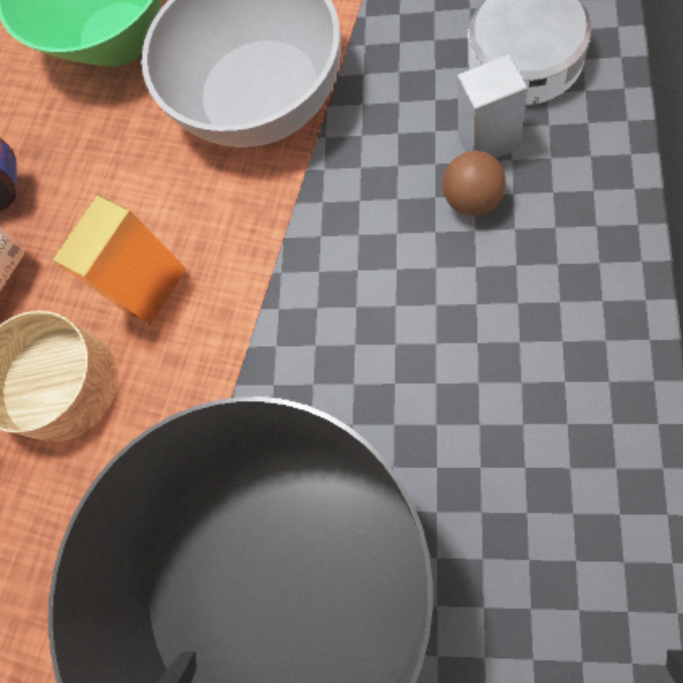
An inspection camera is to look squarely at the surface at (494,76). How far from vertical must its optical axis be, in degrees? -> 0
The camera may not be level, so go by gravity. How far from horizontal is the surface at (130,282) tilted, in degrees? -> 90
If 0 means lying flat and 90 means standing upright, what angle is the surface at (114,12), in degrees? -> 1
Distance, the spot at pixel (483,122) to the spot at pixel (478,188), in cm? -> 4.3
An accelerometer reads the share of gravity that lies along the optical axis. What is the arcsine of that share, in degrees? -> 69
